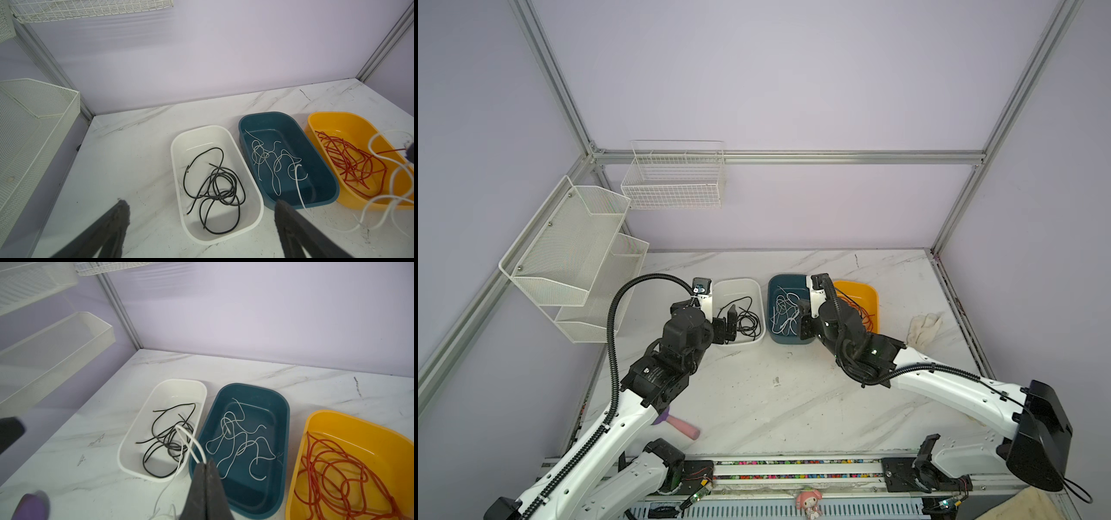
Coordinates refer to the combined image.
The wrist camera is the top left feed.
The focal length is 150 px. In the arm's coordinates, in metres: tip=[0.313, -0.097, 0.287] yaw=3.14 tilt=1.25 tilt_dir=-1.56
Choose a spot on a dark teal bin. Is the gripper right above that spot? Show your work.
Dark teal bin: pixel (318, 165)
Where the gripper would land: (208, 257)
Error right in the picture: about 0.262 m
Error up in the picture: about 0.146 m
Picture right, in the arm's axes = (cos(yaw), sin(yaw)) = (cos(3.14), sin(3.14)) = (-1.000, 0.002)
Picture up, in the arm's axes = (-sin(yaw), cos(yaw)) = (-0.002, -1.000)
Move = error right * picture right + error up * picture up = 0.262 * (-1.000, 0.002) + 0.146 * (-0.002, -1.000) = (-0.262, -0.145) m
Target = tip + move = (0.313, -0.097) + (-0.262, -0.145) = (0.051, -0.242) m
Length of the move = sqrt((-0.262)^2 + (-0.145)^2) = 0.299 m
Lined up (within 0.02 m)? 0.299 >= 0.02, so no
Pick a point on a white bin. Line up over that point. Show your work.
White bin: pixel (201, 139)
Where the gripper would land: (208, 257)
Error right in the picture: about -0.010 m
Error up in the picture: about 0.248 m
Picture right, in the arm's axes = (cos(yaw), sin(yaw)) = (cos(3.14), sin(3.14)) = (-1.000, 0.002)
Picture up, in the arm's axes = (-sin(yaw), cos(yaw)) = (-0.002, -1.000)
Move = error right * picture right + error up * picture up = -0.010 * (-1.000, 0.002) + 0.248 * (-0.002, -1.000) = (0.010, -0.248) m
Target = tip + move = (0.313, -0.097) + (0.010, -0.248) = (0.323, -0.345) m
Length of the move = sqrt(0.010^2 + (-0.248)^2) = 0.248 m
Already lined up (within 0.02 m)? 0.248 >= 0.02, so no
